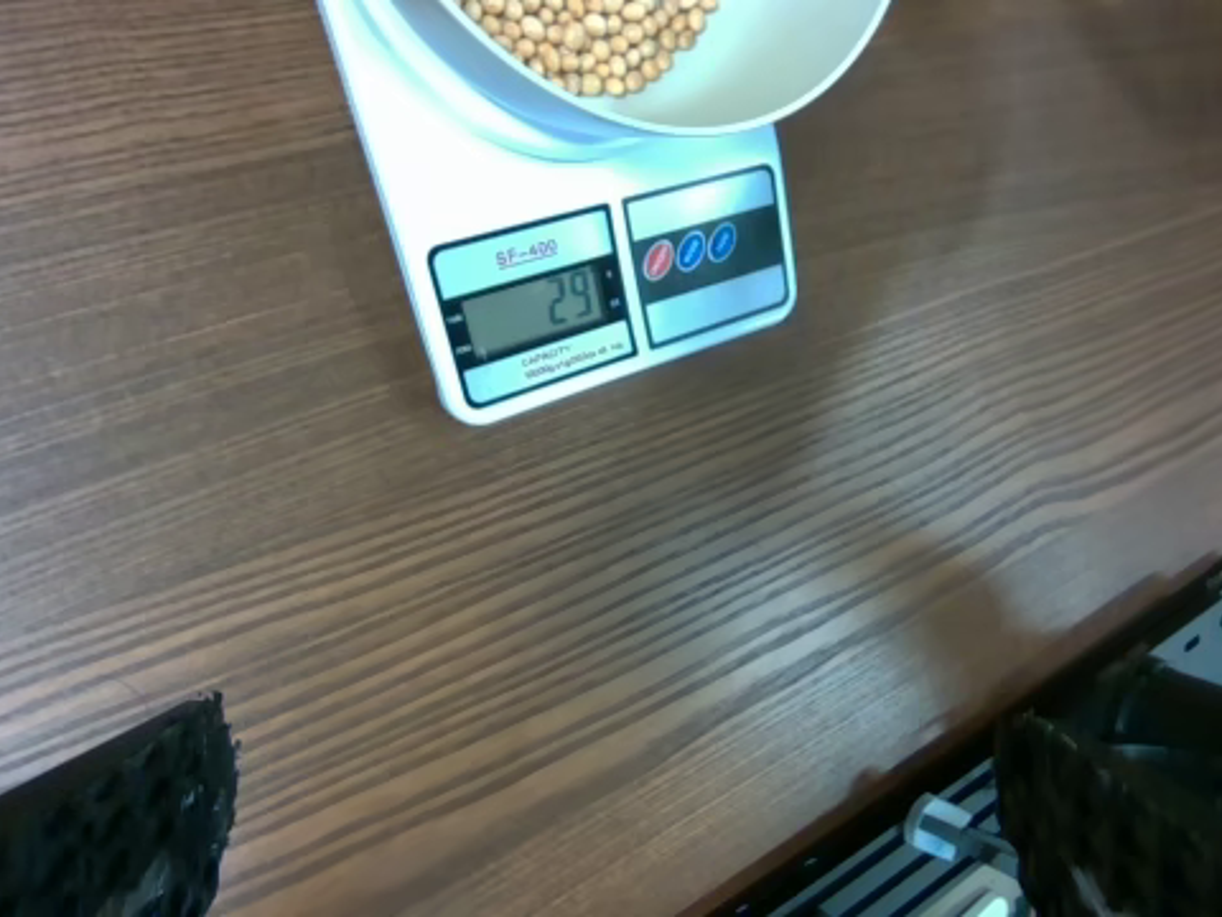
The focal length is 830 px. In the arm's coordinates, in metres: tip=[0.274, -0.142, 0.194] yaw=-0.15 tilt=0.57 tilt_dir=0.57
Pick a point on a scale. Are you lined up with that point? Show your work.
Scale: pixel (596, 250)
Going straight down, the gripper lands at: (366, 504)
Offset right in the picture ≈ 0.077 m
Offset up in the picture ≈ 0.088 m
Picture right, in the arm's axes = (cos(yaw), sin(yaw)) = (cos(-0.15), sin(-0.15)) = (0.989, -0.149)
Picture up, in the arm's axes = (-sin(yaw), cos(yaw)) = (0.149, 0.989)
Move = offset right * picture right + offset up * picture up = 0.077 * (0.989, -0.149) + 0.088 * (0.149, 0.989) = (0.089, 0.076) m
Goal = tip + move = (0.274, -0.142) + (0.089, 0.076) = (0.363, -0.066) m
Length of the move = sqrt(0.089^2 + 0.076^2) = 0.117 m
Lined up (within 0.02 m)? 0.117 >= 0.02, so no
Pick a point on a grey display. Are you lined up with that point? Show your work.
Grey display: pixel (518, 317)
Going straight down, the gripper lands at: (366, 504)
Offset right in the picture ≈ 0.049 m
Offset up in the picture ≈ 0.065 m
Picture right, in the arm's axes = (cos(yaw), sin(yaw)) = (cos(-0.15), sin(-0.15)) = (0.989, -0.149)
Picture up, in the arm's axes = (-sin(yaw), cos(yaw)) = (0.149, 0.989)
Move = offset right * picture right + offset up * picture up = 0.049 * (0.989, -0.149) + 0.065 * (0.149, 0.989) = (0.058, 0.057) m
Goal = tip + move = (0.274, -0.142) + (0.058, 0.057) = (0.332, -0.085) m
Length of the move = sqrt(0.058^2 + 0.057^2) = 0.081 m
Lined up (within 0.02 m)? 0.081 >= 0.02, so no
